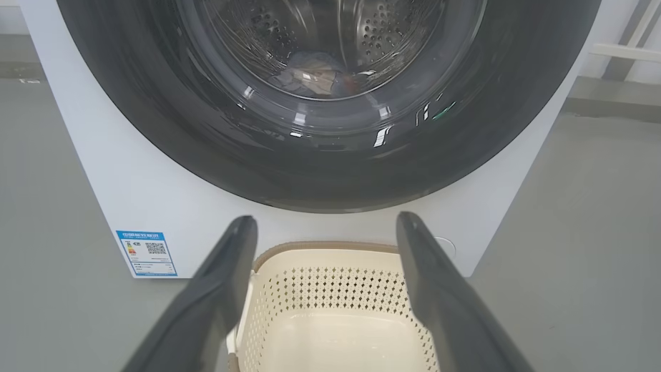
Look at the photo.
**Question:** Out of point (25, 267) and point (162, 235), which is closer in?
Options: point (25, 267) | point (162, 235)
**Answer:** point (162, 235)

**Question:** Can you tell how far point (106, 65) is from the camera?
Options: 29.8 centimetres | 61.8 centimetres
**Answer:** 29.8 centimetres

**Question:** Please report the distance between the lens and point (29, 74).
Options: 90.4 centimetres | 42.3 centimetres
**Answer:** 90.4 centimetres

**Question:** Give me the range from the camera to point (229, 177).
Options: 38.9 centimetres | 23.1 centimetres | 13.7 centimetres | 8.1 centimetres
**Answer:** 38.9 centimetres

